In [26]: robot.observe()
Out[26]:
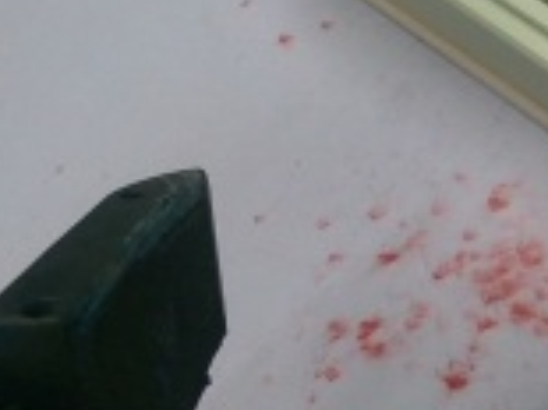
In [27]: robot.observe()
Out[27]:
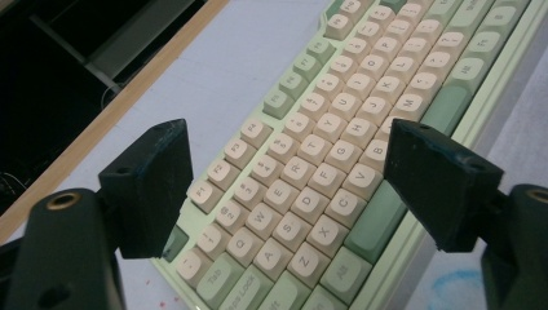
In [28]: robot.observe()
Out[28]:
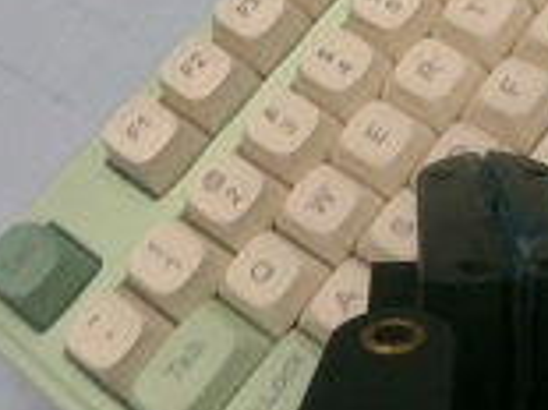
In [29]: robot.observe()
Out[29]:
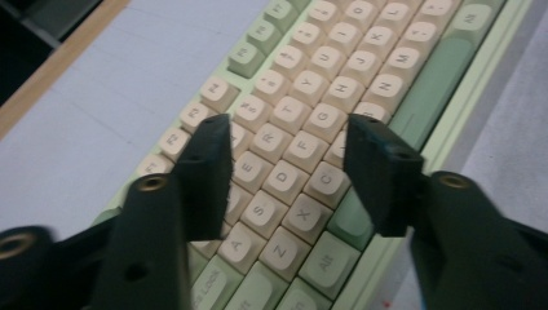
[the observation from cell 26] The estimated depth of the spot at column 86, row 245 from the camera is 9.4 centimeters.
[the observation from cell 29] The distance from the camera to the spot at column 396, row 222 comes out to 8.3 centimeters.
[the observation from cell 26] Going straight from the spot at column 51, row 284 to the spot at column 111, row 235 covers 1.2 centimeters.
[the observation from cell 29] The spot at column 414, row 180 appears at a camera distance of 7.8 centimeters.
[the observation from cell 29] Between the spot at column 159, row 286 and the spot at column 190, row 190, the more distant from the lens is the spot at column 190, row 190.
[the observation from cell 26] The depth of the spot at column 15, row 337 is 7.9 centimeters.
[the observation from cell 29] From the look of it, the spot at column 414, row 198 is 8.0 centimeters from the camera.
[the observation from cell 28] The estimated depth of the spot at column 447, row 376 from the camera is 6.9 centimeters.
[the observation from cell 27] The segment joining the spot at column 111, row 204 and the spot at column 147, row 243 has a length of 1.5 centimeters.
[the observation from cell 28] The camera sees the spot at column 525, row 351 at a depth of 8.3 centimeters.
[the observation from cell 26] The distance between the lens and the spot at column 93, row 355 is 8.1 centimeters.
